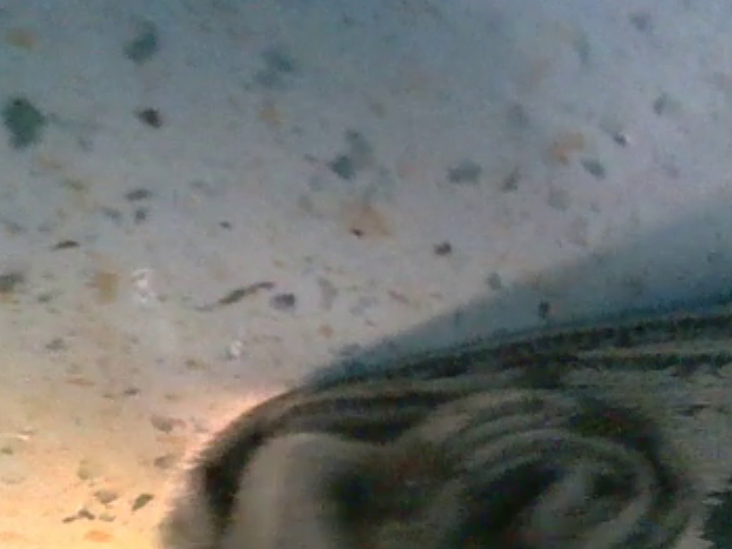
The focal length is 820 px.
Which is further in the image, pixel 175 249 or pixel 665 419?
pixel 665 419

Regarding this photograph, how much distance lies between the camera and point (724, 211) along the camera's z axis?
0.08 meters

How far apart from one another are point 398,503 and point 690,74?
0.05 metres

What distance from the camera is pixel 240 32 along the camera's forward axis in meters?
0.07

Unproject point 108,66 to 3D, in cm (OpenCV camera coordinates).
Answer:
(-2.0, -1.6, 6.4)

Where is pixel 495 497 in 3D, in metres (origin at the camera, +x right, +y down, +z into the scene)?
(0.014, 0.024, 0.089)

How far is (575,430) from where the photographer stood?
0.09 m

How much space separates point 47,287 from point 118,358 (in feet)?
0.03

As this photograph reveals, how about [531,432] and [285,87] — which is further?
[531,432]

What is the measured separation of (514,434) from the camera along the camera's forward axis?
0.09 meters

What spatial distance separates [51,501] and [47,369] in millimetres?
19

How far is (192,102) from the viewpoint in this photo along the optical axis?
2.64 inches

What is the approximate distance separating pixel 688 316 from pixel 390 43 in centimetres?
4.8

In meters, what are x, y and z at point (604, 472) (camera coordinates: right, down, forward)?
(0.027, 0.022, 0.092)

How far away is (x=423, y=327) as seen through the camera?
8.5 cm

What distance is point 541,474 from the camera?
0.09 m

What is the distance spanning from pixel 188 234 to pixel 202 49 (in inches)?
0.67

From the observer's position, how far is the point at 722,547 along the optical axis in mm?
108

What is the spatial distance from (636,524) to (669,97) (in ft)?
0.17

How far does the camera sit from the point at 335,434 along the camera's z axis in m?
0.09

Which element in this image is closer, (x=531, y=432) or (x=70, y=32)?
(x=70, y=32)
